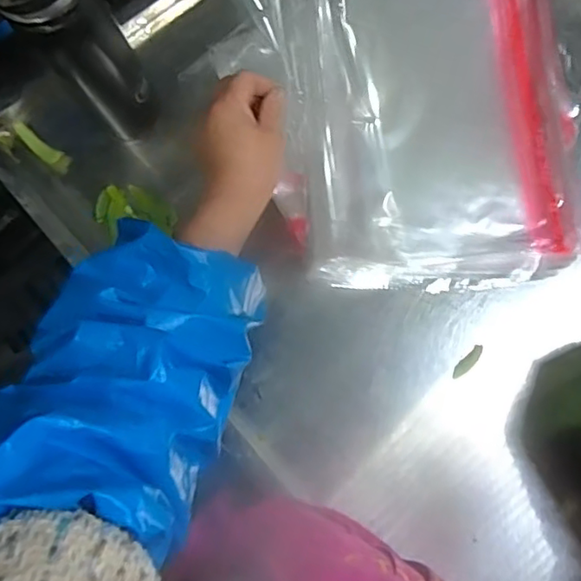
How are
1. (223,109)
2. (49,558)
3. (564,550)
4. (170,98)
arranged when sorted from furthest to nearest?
(170,98) > (564,550) > (223,109) > (49,558)

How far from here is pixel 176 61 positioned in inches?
24.45

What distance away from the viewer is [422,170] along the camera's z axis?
555 millimetres

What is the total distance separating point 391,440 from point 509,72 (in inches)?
15.05

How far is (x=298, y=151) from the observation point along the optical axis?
536 millimetres

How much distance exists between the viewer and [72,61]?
0.50 metres

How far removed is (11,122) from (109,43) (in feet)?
0.53

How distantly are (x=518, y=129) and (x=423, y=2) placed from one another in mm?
169

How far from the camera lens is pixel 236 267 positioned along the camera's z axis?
0.41 m

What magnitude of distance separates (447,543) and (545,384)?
0.541 ft

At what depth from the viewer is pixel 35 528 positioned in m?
0.27

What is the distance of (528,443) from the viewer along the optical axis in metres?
0.55

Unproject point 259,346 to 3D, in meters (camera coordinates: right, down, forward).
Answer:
(-0.026, 0.050, 0.559)

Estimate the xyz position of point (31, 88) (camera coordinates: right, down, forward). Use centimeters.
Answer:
(-26.5, -21.0, 62.0)

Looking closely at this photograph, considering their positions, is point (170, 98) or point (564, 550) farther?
point (170, 98)

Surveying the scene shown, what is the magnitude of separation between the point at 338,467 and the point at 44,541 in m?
0.32

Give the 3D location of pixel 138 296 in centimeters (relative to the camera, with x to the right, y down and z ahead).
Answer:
(-9.4, 0.2, 38.9)

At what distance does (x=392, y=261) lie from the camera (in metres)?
0.55

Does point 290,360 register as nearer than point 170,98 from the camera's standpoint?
Yes

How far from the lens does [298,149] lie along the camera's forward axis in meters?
0.54

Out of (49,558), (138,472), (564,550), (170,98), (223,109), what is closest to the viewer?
(49,558)

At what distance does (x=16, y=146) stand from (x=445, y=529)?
544 millimetres

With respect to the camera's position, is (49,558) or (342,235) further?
(342,235)
